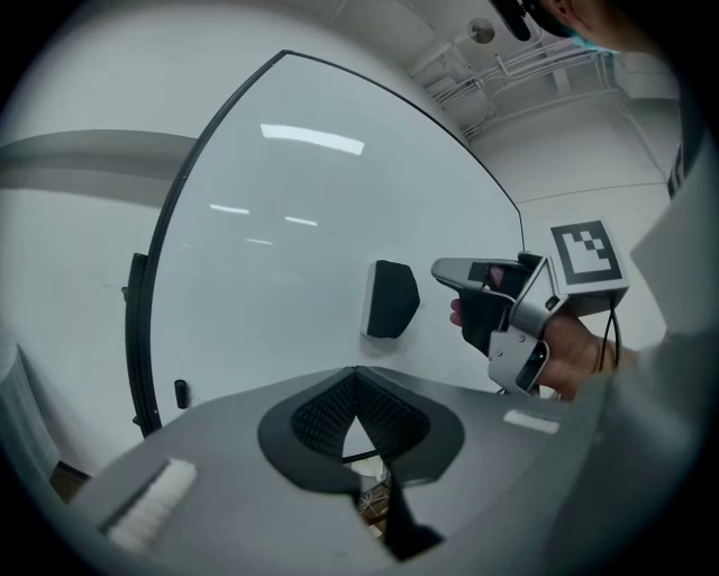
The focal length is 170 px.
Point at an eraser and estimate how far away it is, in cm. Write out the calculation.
Position in the image: (391, 299)
Endpoints: (387, 338), (396, 262)
Size in pixels = √((396 - 387)² + (338 - 262)²) = 77 px
True size ≈ 11.7 cm
Depth = focal length × true size / size in pixels = 170 × 11.7 / 77 = 25.8 cm
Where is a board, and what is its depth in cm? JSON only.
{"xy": [270, 224], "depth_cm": 20.1}
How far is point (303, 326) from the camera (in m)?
0.217
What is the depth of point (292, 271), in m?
0.213
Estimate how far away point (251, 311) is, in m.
0.190
